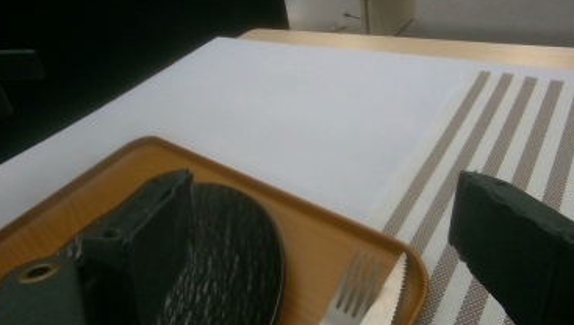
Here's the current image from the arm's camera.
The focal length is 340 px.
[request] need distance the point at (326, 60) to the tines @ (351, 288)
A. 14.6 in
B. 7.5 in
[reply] A. 14.6 in
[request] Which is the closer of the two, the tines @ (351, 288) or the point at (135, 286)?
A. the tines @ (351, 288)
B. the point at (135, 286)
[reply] B. the point at (135, 286)
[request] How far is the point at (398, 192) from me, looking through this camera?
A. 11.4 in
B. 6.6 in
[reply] A. 11.4 in
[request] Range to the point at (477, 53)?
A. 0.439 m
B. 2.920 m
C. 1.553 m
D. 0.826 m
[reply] A. 0.439 m
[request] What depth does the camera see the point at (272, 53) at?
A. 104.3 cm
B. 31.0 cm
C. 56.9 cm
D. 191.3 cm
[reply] C. 56.9 cm
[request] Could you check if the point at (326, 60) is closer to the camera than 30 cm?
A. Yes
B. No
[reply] B. No
